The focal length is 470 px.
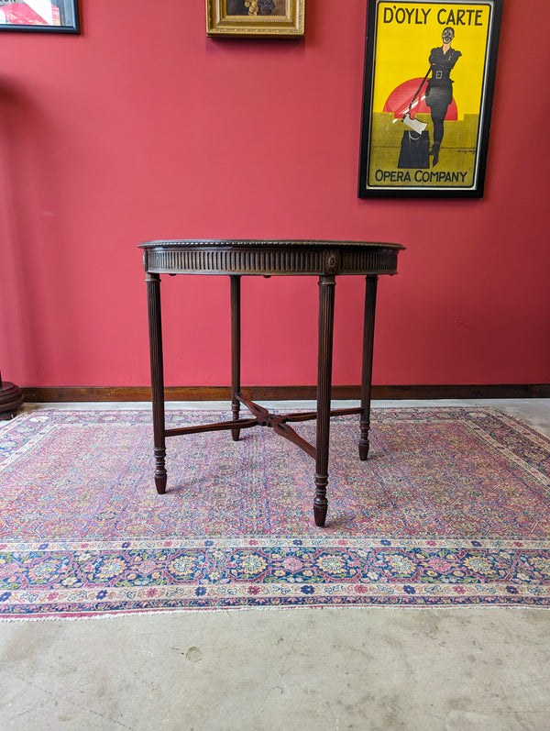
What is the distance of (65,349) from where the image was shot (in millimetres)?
3182

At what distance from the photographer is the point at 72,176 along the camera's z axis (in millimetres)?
2980

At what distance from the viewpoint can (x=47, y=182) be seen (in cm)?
298

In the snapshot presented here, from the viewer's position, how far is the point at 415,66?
2895mm

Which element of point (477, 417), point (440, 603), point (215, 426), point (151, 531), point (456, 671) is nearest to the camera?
point (456, 671)

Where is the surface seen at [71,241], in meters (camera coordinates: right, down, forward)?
(-1.33, -0.81, 3.06)

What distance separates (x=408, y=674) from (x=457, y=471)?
47.9 inches

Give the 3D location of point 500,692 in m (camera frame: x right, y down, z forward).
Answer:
(0.52, 0.75, 1.08)

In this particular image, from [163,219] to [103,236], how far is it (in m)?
0.41

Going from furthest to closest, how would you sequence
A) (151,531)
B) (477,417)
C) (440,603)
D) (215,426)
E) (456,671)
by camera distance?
(477,417) → (215,426) → (151,531) → (440,603) → (456,671)

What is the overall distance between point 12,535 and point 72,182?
2228 mm

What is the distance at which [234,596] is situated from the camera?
1370 millimetres

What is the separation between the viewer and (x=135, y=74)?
2877mm

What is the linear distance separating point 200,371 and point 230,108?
5.55 ft

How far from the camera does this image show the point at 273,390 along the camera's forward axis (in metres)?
3.26

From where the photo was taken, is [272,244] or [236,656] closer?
[236,656]

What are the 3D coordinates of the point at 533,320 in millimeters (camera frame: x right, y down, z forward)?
(1818, -315, 3299)

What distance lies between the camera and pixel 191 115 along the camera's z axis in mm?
2930

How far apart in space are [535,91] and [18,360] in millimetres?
3818

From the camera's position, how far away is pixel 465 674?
113 centimetres

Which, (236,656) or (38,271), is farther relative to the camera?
(38,271)

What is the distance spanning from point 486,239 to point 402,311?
728mm
